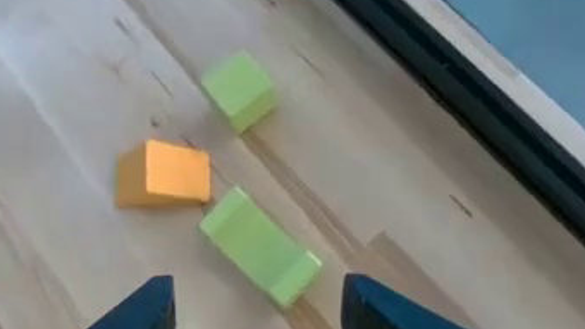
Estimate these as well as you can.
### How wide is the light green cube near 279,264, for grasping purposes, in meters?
0.030 meters.

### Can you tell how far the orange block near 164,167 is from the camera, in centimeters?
30.7 centimeters.

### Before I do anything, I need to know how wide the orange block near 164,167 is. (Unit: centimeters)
3.4 centimeters.

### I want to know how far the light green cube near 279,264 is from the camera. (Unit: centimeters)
28.5 centimeters.

